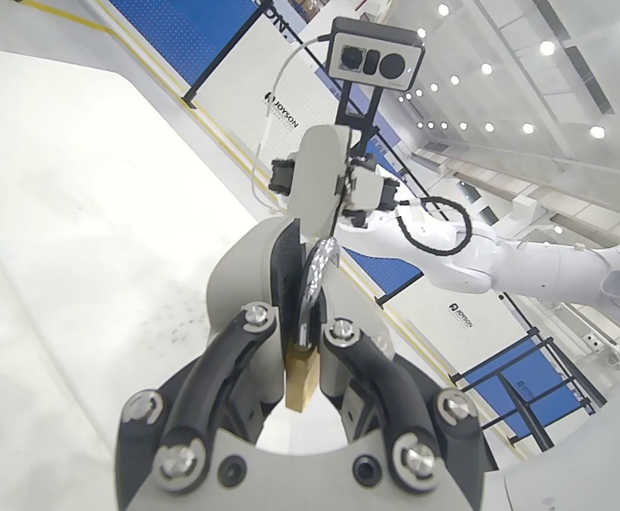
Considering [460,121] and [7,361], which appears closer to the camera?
[7,361]

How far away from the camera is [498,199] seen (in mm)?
5913

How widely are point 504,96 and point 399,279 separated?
424.6cm

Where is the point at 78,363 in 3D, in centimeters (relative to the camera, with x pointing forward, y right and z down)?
(24.4, -18.0, 8.5)

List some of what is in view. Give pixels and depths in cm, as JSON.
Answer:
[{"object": "silver shackle", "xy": [318, 269], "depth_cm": 11.8}]

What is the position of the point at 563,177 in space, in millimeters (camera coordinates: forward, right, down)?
(5400, 4414, -1354)

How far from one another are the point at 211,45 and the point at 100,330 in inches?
119.21

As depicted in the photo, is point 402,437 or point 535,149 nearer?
point 402,437

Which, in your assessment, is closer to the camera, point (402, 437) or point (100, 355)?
point (402, 437)

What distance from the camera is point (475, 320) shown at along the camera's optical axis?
3.62 metres

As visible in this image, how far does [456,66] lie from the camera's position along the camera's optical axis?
5.70 meters

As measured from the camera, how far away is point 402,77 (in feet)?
0.74

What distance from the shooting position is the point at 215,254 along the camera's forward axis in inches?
19.65

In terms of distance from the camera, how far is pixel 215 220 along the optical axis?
56.3 cm

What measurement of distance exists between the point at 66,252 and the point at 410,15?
282.95 inches

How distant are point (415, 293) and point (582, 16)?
3750mm

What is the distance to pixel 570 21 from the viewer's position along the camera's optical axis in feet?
11.66

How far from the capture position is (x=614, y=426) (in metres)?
0.33
